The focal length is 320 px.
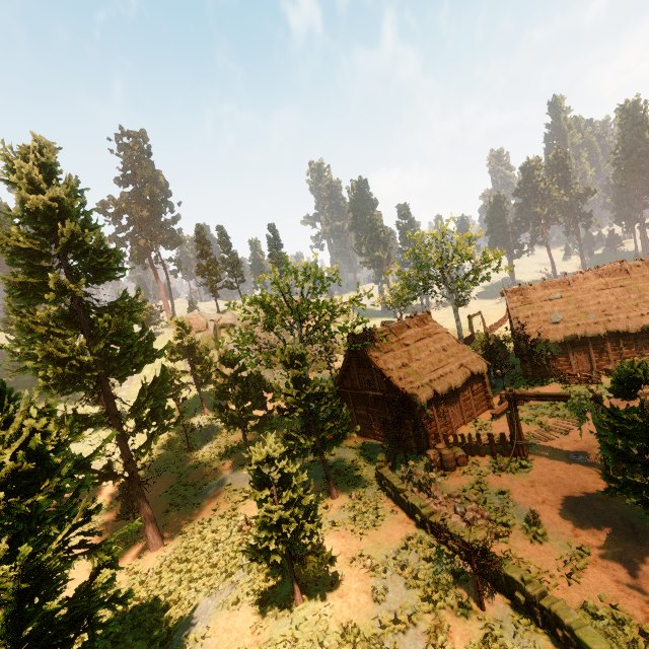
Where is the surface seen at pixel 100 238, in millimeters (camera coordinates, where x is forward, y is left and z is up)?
(18625, 12834, 4918)

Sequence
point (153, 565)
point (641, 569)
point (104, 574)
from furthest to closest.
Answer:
point (153, 565)
point (641, 569)
point (104, 574)

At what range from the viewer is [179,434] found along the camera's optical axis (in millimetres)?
33469

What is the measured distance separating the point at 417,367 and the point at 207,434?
2326 cm

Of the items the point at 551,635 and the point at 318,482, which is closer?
the point at 551,635

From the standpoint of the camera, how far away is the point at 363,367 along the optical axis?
23.7m

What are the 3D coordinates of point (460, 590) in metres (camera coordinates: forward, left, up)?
(10.89, -4.58, -8.93)

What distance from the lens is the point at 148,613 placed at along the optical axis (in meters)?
14.3

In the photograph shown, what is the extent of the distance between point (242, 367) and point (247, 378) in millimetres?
995

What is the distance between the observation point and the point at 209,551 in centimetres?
1667

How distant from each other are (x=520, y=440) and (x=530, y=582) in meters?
8.76

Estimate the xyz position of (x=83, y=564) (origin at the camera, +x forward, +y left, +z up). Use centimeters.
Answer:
(1958, 1453, -1447)

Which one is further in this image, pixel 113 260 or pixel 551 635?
pixel 113 260

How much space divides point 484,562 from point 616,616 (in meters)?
3.59

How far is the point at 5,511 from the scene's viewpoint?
21.7 feet

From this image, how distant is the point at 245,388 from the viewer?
79.2 ft

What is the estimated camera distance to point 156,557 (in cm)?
1828

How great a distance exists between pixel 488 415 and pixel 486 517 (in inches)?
439

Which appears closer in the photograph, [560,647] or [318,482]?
[560,647]

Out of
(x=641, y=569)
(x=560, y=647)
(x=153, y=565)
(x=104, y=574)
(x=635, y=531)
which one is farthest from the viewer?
(x=153, y=565)

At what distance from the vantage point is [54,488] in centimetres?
686

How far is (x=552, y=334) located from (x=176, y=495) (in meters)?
32.7

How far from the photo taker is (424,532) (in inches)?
536
